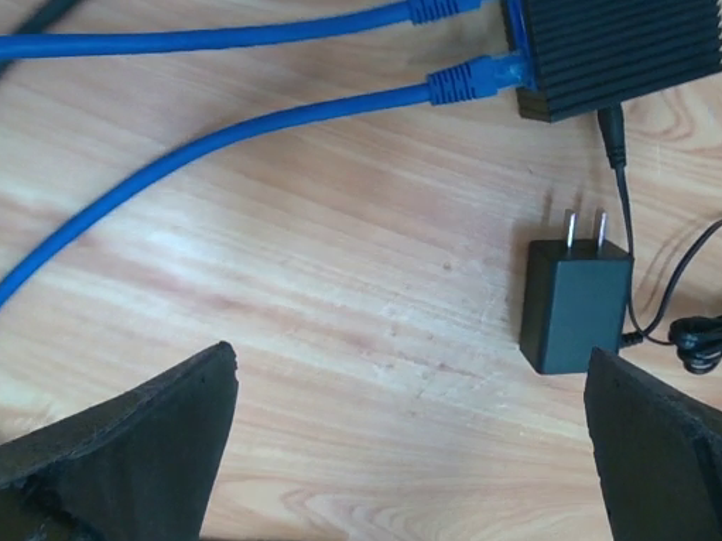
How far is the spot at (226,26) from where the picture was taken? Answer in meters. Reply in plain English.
The distance between the lens and the spot at (226,26) is 0.208 m.
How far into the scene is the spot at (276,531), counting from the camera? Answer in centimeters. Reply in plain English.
The distance from the camera to the spot at (276,531) is 27.9 cm.
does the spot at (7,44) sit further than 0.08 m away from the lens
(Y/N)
Y
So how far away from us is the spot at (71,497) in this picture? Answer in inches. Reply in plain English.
Seen from the camera, the spot at (71,497) lies at a depth of 3.1 in.
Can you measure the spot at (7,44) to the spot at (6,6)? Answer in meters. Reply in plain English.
Going straight from the spot at (7,44) to the spot at (6,6) covers 0.031 m.
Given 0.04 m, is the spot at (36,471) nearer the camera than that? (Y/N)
N
